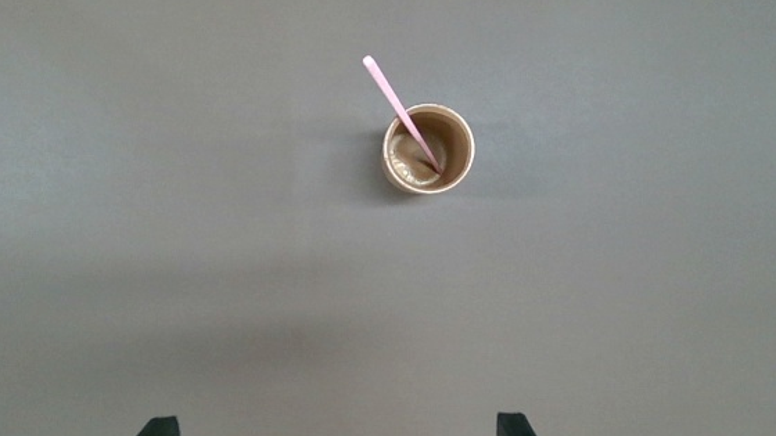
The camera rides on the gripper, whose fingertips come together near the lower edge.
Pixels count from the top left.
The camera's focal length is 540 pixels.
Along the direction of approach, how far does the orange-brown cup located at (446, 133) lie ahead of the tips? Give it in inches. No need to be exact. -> Approximately 15 in.
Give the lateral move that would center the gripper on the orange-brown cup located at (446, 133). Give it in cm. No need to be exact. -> Something like 8 cm to the right.
